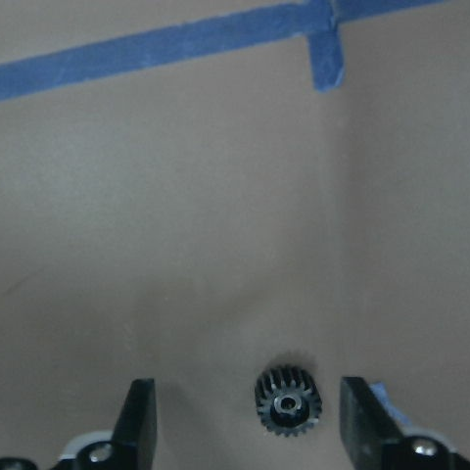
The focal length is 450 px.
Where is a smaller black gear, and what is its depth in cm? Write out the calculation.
Position in the image: (285, 391)
Endpoints: (273, 368), (300, 432)
Size in pixels = sqrt((300 - 273)^2 + (432 - 368)^2) = 69 px
True size ≈ 2.3 cm
Distance = focal length * true size / size in pixels = 450 * 2.3 / 69 = 15.0 cm
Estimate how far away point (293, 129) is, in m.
0.14
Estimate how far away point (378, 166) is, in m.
0.14
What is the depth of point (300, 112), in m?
0.14
